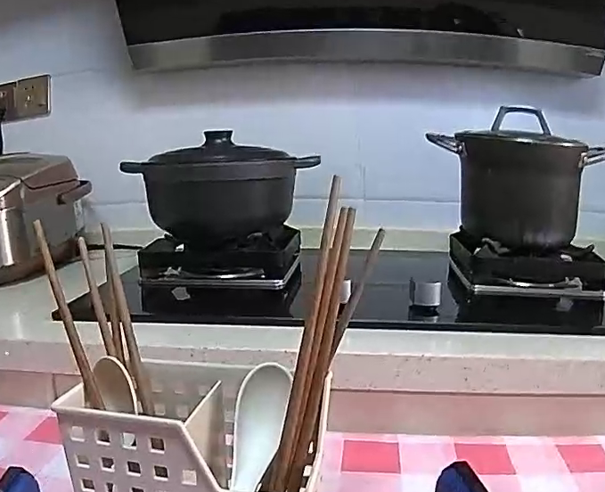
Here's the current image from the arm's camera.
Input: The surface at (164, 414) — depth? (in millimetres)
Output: 351 mm
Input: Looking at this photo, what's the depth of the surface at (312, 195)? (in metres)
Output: 1.100 m
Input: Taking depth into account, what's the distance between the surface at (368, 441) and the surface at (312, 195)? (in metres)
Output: 0.649 m
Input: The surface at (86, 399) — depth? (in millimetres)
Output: 305 mm
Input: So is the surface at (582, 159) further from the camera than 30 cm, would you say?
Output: Yes
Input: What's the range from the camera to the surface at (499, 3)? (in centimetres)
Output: 86.4 cm
